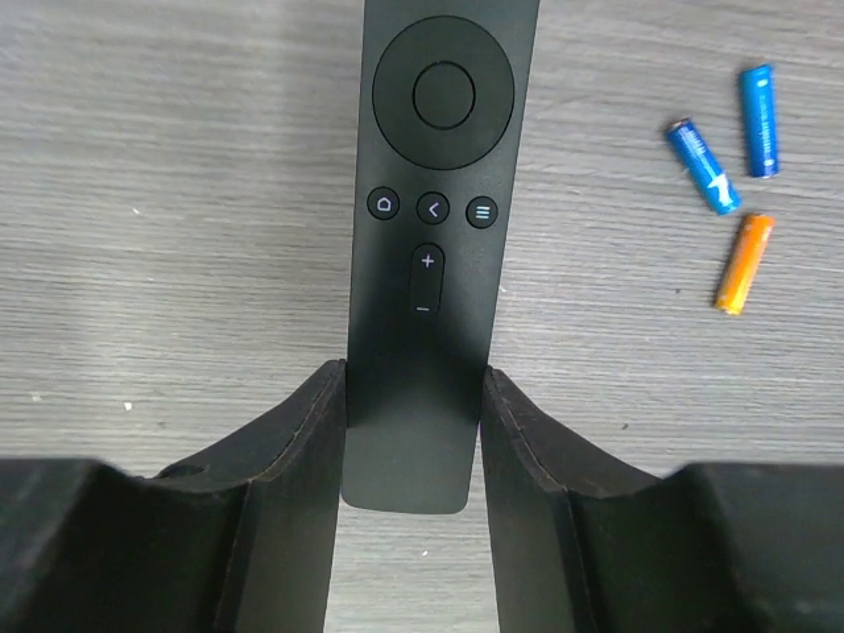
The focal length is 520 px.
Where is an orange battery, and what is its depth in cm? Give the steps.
Position in the image: (757, 227)
Edges: (726, 312), (761, 215)
Size in the image = √((761 - 726)² + (312 - 215)²) = 103 px
Actual size ≈ 4.2 cm
Distance from the camera = focal length · actual size / size in the image = 520 · 4.2 / 103 = 21.2 cm
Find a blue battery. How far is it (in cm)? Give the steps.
Position in the image: (683, 137)
Edges: (676, 124), (731, 211)
Size in the image = √((731 - 676)² + (211 - 124)²) = 103 px
Actual size ≈ 4.2 cm
Distance from the camera = focal length · actual size / size in the image = 520 · 4.2 / 103 = 21.2 cm
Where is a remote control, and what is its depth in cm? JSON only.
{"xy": [446, 62], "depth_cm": 11.2}
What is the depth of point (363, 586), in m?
0.238
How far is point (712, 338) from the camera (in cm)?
23.0
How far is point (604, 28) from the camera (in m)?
0.197
